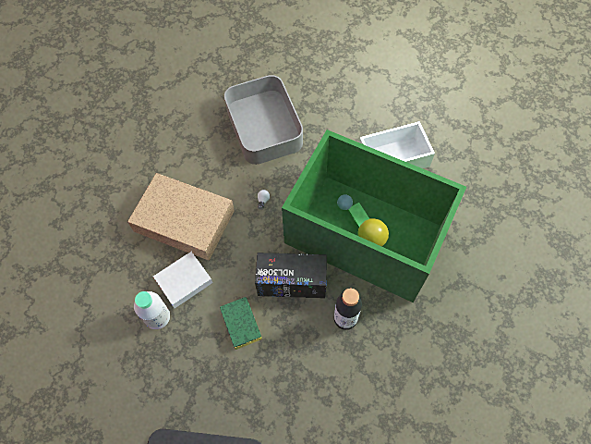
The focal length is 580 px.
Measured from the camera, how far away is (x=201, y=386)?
1124mm

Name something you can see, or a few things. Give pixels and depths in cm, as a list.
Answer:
- bin [264, 119]: 139.0 cm
- box [183, 279]: 119.2 cm
- bottle [347, 309]: 106.6 cm

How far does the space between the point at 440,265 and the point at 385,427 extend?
35.5 centimetres

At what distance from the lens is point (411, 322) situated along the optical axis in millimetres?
1174

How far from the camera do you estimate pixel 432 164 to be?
4.378 ft

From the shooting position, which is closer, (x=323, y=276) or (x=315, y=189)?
(x=323, y=276)

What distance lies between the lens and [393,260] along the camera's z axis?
106.1cm

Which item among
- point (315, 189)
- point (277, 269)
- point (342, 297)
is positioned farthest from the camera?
point (315, 189)

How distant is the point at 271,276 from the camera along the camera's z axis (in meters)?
1.14

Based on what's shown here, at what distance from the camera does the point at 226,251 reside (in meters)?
1.25

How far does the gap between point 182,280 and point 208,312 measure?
0.08m

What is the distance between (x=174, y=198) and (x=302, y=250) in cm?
29.7

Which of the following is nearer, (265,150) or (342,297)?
(342,297)

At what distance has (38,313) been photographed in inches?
46.92

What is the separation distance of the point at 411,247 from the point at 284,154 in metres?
0.36

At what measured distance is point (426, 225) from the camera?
1.26 meters

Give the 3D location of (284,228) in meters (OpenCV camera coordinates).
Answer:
(-0.022, 0.012, 1.178)

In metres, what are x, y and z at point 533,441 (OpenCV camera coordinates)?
(0.443, 0.408, 1.073)
